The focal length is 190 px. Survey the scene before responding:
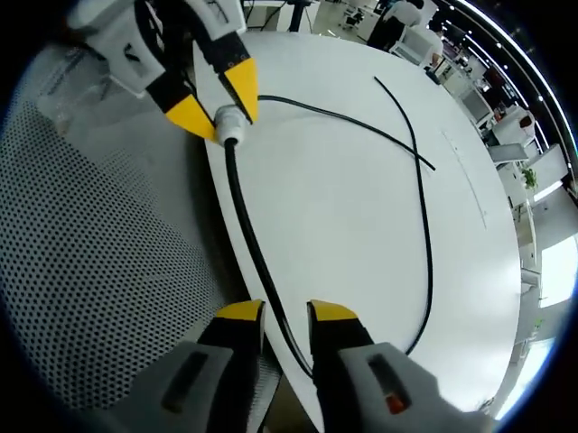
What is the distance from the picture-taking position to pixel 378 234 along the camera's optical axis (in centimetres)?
21.9

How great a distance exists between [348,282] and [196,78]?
15.57 inches

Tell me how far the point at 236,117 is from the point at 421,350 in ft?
1.178

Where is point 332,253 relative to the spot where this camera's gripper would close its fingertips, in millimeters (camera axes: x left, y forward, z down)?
(-43, 75, -24)

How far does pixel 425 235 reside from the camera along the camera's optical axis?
9.30 inches

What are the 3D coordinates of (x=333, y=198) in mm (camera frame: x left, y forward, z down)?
(-52, 220, -24)

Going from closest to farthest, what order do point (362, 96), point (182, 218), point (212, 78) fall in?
point (182, 218)
point (212, 78)
point (362, 96)

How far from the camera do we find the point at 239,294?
0.592 feet

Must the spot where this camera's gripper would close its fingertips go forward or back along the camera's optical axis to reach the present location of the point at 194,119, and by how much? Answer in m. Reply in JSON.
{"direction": "back", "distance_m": 0.030}

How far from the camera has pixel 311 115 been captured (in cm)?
25.4

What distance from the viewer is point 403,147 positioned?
0.280 meters

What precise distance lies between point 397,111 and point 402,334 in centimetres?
41.9

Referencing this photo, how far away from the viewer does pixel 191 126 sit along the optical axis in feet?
0.317

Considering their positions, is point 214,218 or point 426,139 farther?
point 426,139

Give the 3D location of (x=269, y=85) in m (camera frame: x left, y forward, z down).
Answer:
(0.033, 0.260, -0.223)

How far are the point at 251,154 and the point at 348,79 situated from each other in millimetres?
295

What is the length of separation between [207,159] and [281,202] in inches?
4.20

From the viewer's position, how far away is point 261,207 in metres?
0.200

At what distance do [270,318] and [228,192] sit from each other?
0.138 meters

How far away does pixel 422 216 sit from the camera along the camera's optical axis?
245 millimetres

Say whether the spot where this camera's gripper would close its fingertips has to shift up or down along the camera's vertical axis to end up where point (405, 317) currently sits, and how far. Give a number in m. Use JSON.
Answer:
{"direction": "down", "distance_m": 0.068}

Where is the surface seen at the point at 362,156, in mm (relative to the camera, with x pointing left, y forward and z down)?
(-105, 249, -90)

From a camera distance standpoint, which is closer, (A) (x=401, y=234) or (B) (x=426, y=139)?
(A) (x=401, y=234)

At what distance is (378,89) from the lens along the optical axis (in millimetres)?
330

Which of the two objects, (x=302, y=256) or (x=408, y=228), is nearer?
(x=302, y=256)

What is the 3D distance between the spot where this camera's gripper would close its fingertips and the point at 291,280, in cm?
5.9

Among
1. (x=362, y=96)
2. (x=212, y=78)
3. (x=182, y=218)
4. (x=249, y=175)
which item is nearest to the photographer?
(x=182, y=218)
